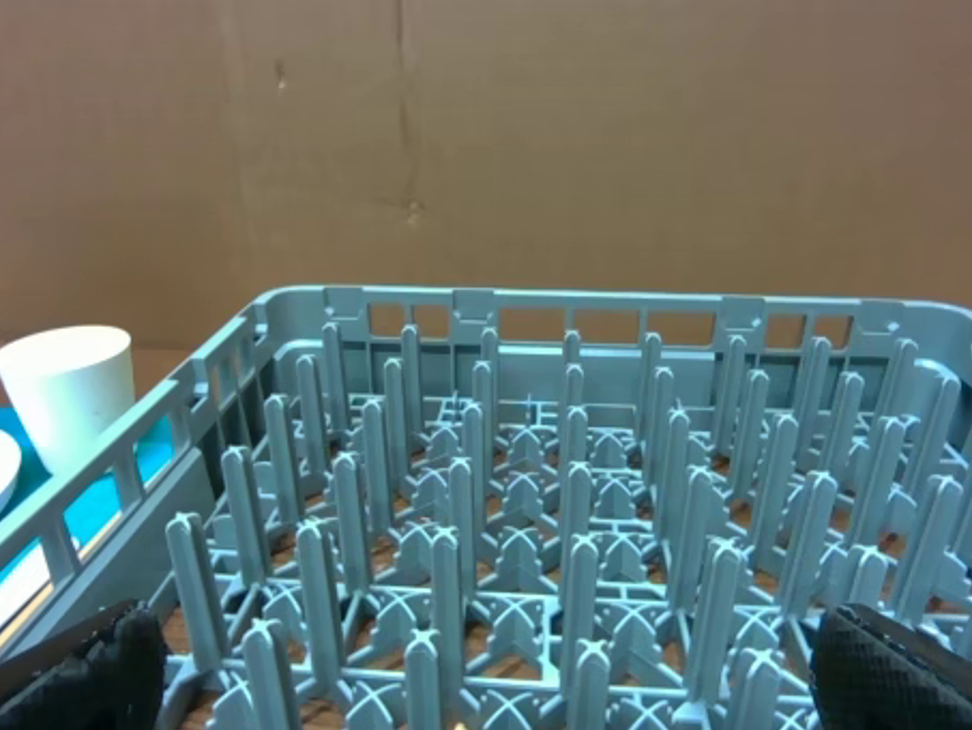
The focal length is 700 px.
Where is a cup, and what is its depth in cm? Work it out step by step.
Position in the image: (61, 368)
Opposite edges: (19, 417), (130, 361)
Size in pixels = √((130 − 19)² + (417 − 361)²) = 124 px
True size ≈ 7.4 cm
Distance from the camera = focal length × true size / size in pixels = 700 × 7.4 / 124 = 41.8 cm
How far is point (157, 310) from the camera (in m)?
0.65
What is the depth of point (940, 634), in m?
0.33
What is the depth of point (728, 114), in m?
0.53
